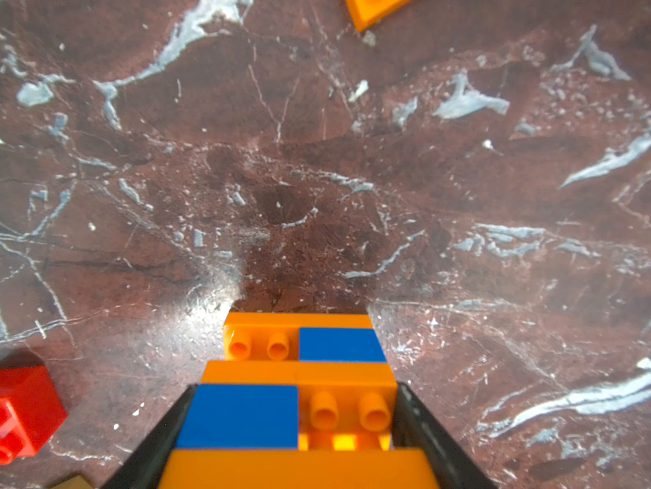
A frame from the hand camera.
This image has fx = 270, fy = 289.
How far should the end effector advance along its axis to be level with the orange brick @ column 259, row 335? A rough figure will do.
The orange brick @ column 259, row 335: 2 cm.

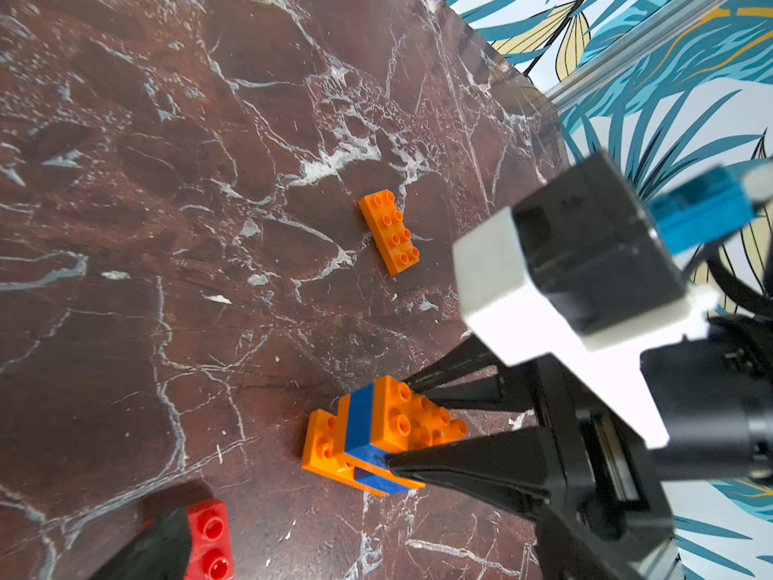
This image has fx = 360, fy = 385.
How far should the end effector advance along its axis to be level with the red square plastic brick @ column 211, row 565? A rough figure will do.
The red square plastic brick @ column 211, row 565: 3 cm.

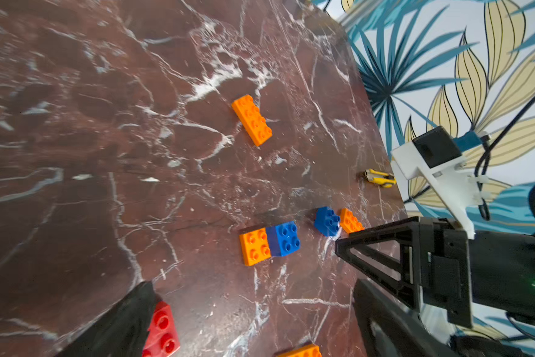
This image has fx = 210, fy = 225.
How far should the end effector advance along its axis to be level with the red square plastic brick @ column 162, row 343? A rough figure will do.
The red square plastic brick @ column 162, row 343: 2 cm.

